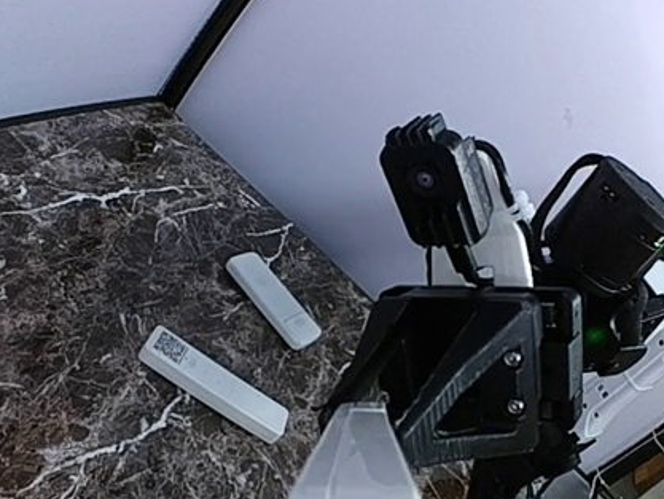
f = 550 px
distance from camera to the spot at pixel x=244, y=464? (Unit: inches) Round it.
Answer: Somewhere near 18 inches.
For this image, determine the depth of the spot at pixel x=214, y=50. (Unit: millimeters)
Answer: 869 millimeters.
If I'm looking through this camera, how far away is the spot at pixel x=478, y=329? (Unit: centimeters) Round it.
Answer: It's 20 centimeters away.
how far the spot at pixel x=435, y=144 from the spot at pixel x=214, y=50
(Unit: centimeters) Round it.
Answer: About 76 centimeters.
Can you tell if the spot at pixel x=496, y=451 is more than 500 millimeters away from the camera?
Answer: no
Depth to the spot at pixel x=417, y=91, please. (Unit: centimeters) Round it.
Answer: Depth: 78 centimeters.
